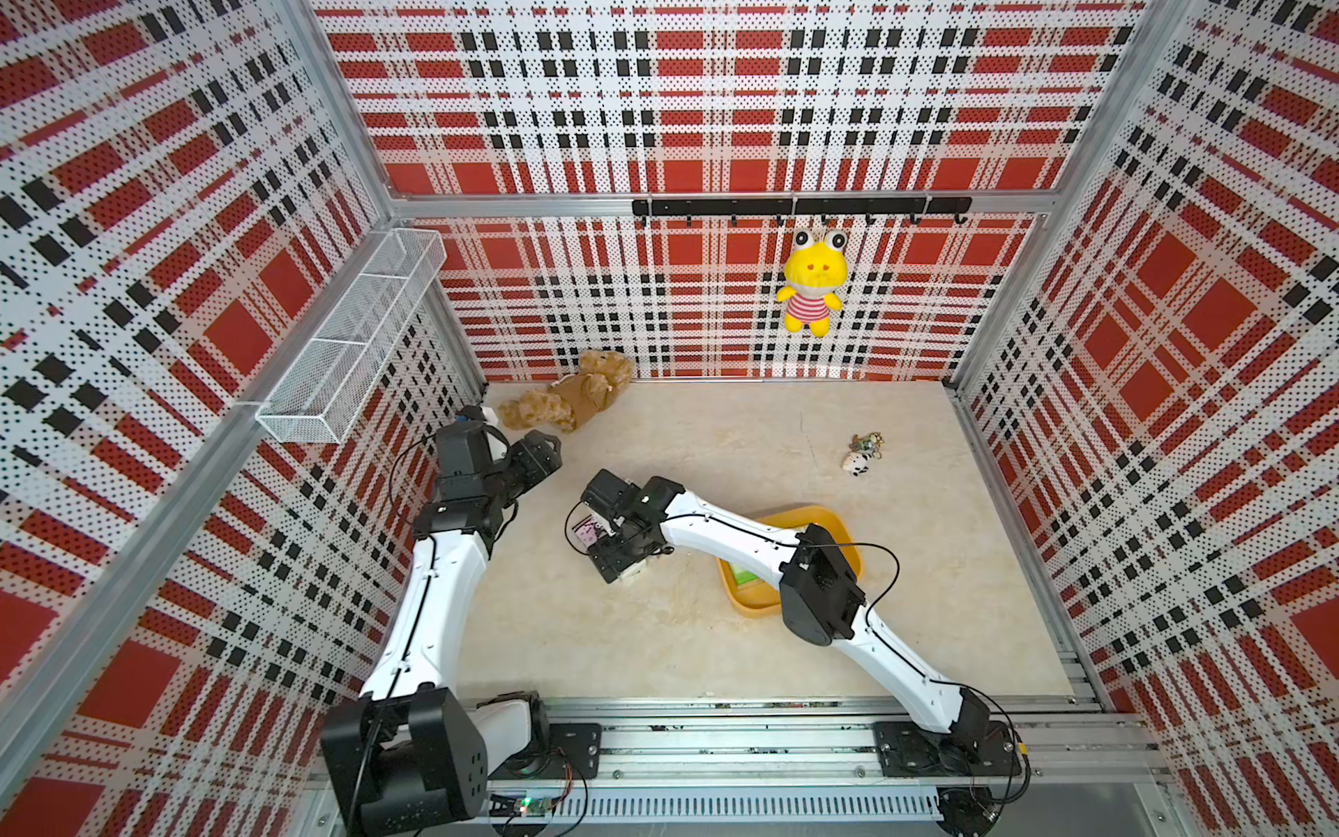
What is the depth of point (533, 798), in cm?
71.2
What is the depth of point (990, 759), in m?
0.740
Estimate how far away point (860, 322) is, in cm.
116.6
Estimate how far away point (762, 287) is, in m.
1.096
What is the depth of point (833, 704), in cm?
81.7
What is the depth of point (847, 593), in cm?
63.1
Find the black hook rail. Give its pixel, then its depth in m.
(687, 207), 0.896 m
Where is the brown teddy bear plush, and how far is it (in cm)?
(567, 402), 107.4 cm
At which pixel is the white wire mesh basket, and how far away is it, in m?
(314, 401), 0.693 m
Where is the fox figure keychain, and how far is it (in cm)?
(874, 443), 110.2 cm
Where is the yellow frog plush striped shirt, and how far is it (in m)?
(815, 267), 0.926 m
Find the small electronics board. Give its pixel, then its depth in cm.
(527, 804), 70.3 cm
